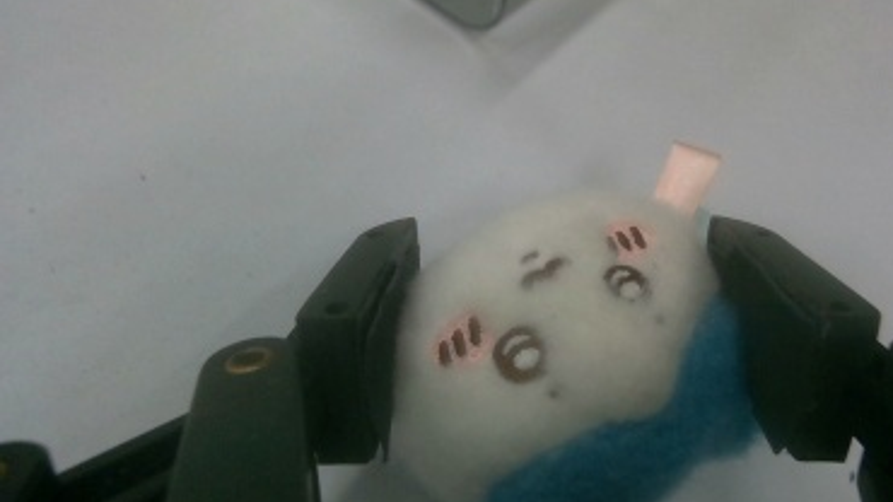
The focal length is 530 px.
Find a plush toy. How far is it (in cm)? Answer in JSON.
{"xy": [570, 394], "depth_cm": 7.2}
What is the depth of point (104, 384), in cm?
10.5
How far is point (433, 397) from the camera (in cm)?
7.6
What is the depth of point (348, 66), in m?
0.151
